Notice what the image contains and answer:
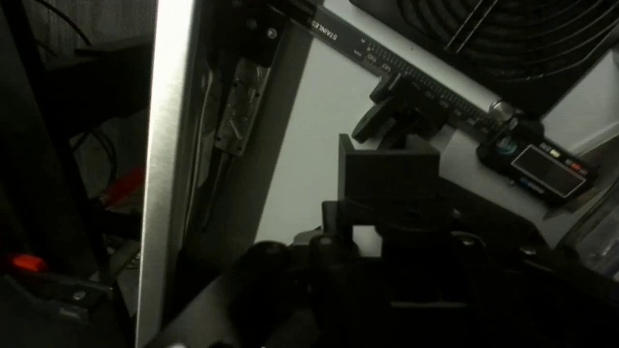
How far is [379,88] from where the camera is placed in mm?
202

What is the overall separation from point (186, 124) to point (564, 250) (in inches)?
9.83

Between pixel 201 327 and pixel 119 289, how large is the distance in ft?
1.039

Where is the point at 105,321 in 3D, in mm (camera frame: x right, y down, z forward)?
(-203, 144, 350)

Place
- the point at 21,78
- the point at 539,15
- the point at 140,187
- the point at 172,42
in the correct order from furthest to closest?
the point at 140,187 > the point at 21,78 > the point at 539,15 > the point at 172,42

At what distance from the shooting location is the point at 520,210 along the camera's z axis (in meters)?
0.239

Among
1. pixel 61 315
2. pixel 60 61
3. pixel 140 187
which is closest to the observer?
pixel 61 315

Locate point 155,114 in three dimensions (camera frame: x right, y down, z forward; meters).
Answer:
(-0.073, -0.029, 0.168)

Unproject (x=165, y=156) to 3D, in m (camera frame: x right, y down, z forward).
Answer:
(-0.073, -0.010, 0.178)

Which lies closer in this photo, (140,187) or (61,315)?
(61,315)

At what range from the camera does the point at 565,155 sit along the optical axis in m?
0.204

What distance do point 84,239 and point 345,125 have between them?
0.245m

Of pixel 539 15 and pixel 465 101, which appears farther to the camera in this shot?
pixel 465 101

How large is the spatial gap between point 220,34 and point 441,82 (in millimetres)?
127

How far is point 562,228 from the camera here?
0.239 m

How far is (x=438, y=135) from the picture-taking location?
0.223 meters

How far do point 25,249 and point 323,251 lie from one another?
0.314 m

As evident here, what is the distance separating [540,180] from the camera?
21.3 cm

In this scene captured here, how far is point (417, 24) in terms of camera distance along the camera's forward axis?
188 millimetres

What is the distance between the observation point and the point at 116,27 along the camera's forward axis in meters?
1.082

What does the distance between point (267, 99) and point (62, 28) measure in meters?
1.131

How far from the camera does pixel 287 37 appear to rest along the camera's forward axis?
8.24 inches

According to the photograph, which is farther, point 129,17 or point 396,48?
point 129,17
